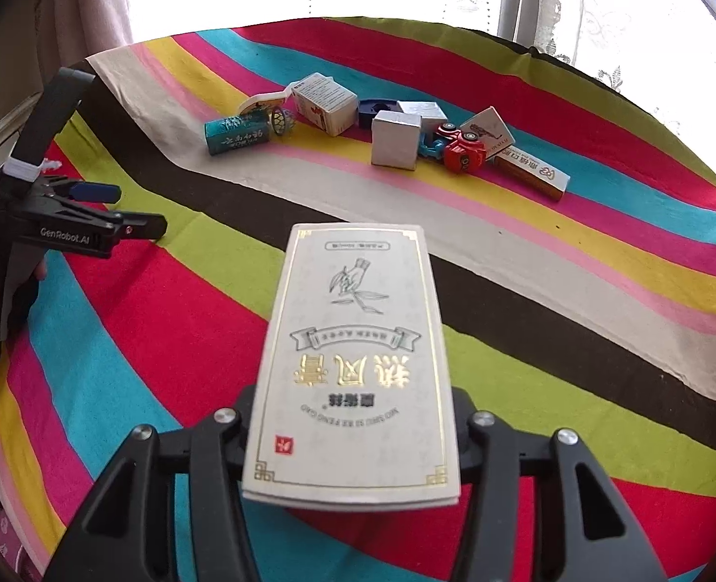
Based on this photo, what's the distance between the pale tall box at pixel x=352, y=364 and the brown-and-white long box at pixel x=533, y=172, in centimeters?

I'd say 26.0 cm.

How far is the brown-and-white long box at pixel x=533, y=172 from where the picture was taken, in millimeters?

Looks like 226 mm.

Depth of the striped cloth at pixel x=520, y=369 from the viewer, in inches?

Close to 4.9 in.

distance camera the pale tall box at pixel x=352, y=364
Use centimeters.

The camera is 7.3 cm from the pale tall box at pixel x=352, y=364.

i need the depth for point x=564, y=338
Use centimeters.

Roughly 13.4 cm.

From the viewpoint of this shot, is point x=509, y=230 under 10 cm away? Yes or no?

No.

